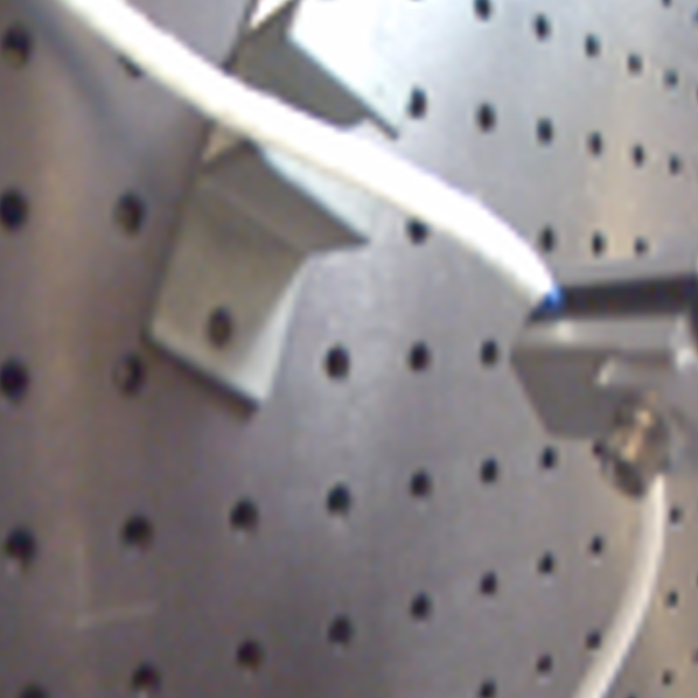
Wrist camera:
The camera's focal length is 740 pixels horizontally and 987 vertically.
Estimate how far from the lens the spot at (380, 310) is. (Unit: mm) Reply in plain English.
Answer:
The depth of the spot at (380, 310) is 175 mm.
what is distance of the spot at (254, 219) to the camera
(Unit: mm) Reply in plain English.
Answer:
The z-distance from the camera to the spot at (254, 219) is 152 mm.
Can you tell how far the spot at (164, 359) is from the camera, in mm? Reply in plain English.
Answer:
Looking through the camera, the spot at (164, 359) is about 146 mm away.
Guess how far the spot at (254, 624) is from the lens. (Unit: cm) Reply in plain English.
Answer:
From where the picture was taken, the spot at (254, 624) is about 15.8 cm away.
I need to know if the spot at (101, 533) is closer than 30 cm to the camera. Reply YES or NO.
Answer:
YES.
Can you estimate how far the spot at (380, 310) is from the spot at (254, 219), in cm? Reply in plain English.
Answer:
Taking depth into account, the spot at (254, 219) and the spot at (380, 310) are 3.8 cm apart.
